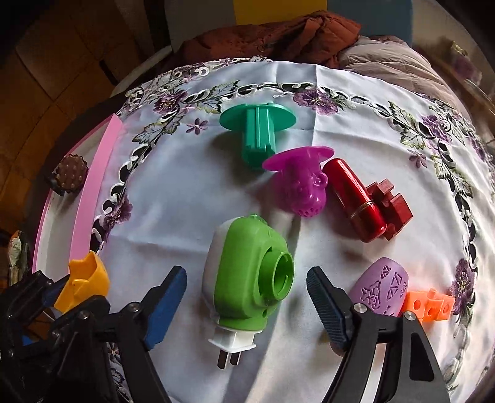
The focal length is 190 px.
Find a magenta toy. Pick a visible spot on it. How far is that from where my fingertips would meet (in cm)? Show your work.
Where the fingertips would meet: pixel (247, 269), depth ~ 12.9 cm
Magenta toy: pixel (299, 179), depth ~ 12.5 cm
Ahead = object depth - fingertip depth = 12.5 - 12.9 = -0.4 cm
Right of the fingertips ~ 3.6 cm
Down from the fingertips ~ -6.2 cm
Total distance = sqrt(ahead**2 + right**2 + down**2) = sqrt((-0.4)**2 + 3.6**2 + (-6.2)**2) = 7.2 cm
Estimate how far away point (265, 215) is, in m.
0.152
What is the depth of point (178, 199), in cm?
17.1
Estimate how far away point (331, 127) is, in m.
0.178
